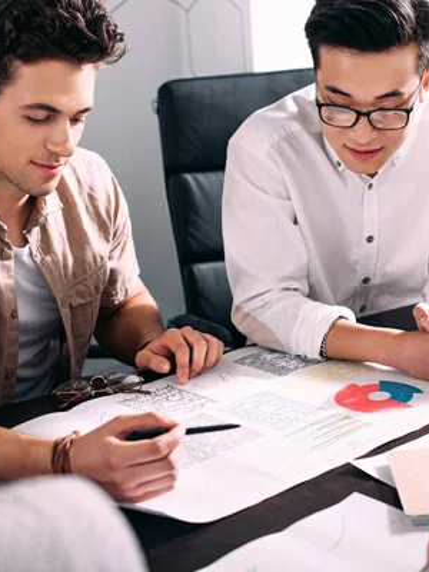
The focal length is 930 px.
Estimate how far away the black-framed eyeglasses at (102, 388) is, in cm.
141.9
